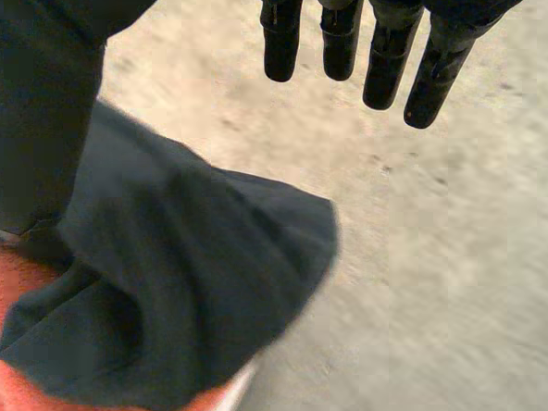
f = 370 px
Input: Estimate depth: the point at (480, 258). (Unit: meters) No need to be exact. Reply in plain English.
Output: The point at (480, 258) sits about 0.52m away.
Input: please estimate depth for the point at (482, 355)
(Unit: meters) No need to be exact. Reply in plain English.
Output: 0.54m from the camera.
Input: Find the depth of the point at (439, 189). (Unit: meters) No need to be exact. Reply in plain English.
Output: Somewhere near 0.52m.
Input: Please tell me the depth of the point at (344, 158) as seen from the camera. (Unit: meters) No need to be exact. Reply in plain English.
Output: 0.54m.
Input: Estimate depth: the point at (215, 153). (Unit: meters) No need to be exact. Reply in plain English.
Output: Depth: 0.59m.
